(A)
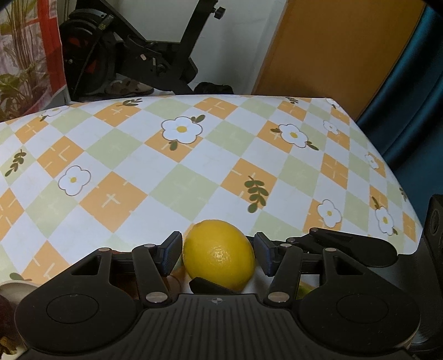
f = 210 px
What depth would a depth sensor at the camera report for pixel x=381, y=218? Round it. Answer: Approx. 0.26 metres
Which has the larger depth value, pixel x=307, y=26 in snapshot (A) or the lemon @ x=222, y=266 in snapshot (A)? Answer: Pixel x=307, y=26 in snapshot (A)
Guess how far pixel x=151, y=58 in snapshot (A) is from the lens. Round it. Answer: Approx. 0.59 metres
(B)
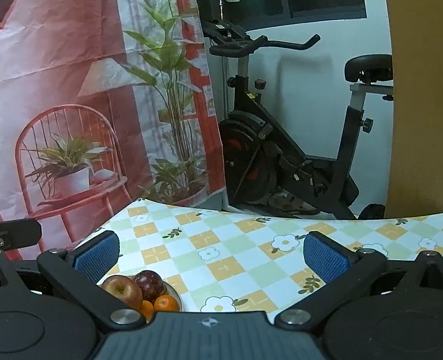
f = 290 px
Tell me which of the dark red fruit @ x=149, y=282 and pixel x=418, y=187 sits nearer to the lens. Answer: The dark red fruit @ x=149, y=282
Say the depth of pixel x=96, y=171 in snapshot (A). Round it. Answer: Approx. 0.21 metres
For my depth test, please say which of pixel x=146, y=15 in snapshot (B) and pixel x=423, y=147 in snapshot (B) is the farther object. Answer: Pixel x=146, y=15 in snapshot (B)
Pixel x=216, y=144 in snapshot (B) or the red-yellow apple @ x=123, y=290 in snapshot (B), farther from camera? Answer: Pixel x=216, y=144 in snapshot (B)
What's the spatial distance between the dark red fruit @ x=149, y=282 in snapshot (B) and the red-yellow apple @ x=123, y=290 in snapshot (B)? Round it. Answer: Approx. 0.07 metres
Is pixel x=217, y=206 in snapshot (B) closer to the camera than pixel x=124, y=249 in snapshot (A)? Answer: Nope
